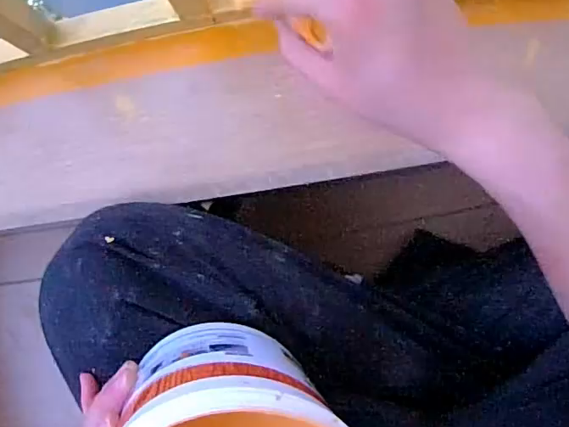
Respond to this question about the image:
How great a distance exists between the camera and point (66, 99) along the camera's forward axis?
1.231 ft

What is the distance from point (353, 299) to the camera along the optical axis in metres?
0.397

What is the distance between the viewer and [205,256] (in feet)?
1.063

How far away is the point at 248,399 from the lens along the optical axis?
0.184 meters

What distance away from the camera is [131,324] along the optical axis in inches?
11.48
